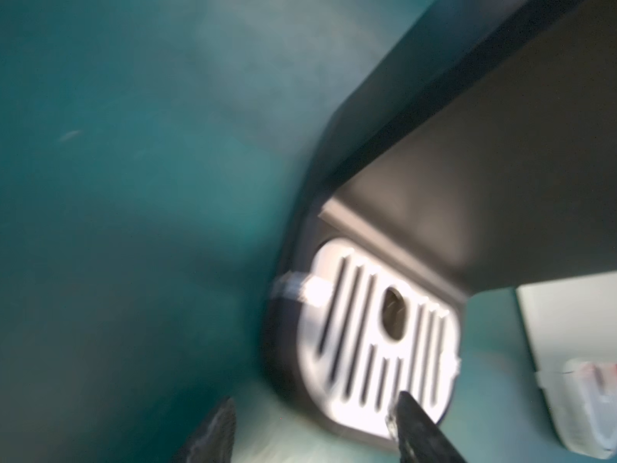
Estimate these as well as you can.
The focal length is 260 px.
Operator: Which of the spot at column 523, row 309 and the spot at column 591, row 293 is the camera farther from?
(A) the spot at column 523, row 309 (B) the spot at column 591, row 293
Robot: A
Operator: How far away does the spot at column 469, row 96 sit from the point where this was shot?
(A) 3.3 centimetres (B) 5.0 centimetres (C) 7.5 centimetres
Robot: C
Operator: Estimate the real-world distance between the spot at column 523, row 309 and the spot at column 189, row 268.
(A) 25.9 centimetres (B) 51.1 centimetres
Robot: A
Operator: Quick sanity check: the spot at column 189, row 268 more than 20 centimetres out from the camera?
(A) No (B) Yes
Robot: A
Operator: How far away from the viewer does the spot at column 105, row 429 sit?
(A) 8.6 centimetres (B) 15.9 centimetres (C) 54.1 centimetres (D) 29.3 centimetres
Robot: A
